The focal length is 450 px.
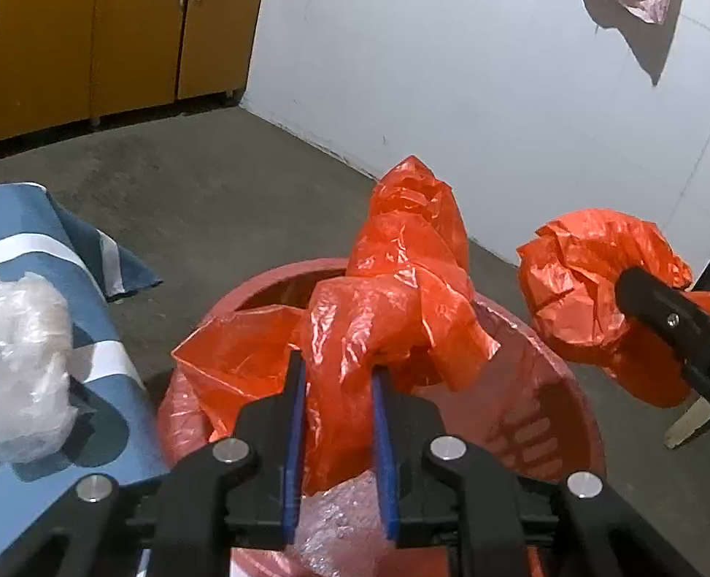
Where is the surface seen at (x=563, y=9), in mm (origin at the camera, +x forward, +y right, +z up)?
(959, 586, 749)

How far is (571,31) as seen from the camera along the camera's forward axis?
3.197ft

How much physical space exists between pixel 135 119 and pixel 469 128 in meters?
1.315

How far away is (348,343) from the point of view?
11.4cm

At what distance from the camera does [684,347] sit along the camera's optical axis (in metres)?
0.112

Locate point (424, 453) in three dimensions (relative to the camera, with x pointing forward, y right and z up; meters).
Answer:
(0.078, 0.013, -0.030)

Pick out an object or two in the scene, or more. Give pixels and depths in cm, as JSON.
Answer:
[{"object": "red bin", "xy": [546, 406], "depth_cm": 31.5}, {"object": "red trash-bag liner", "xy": [400, 304], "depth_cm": 12.3}, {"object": "blue table", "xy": [108, 435], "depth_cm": 18.9}]

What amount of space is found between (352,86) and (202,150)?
600 millimetres

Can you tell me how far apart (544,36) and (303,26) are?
953mm

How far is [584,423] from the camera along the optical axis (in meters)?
0.276

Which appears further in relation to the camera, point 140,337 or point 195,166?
point 195,166

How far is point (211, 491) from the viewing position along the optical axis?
0.217 ft

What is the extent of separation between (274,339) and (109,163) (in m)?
1.483

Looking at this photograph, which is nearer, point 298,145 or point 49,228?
point 49,228

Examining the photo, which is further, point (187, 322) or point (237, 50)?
point (237, 50)

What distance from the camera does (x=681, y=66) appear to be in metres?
0.822

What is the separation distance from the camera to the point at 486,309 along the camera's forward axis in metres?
0.356

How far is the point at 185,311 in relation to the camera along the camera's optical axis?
0.936 m
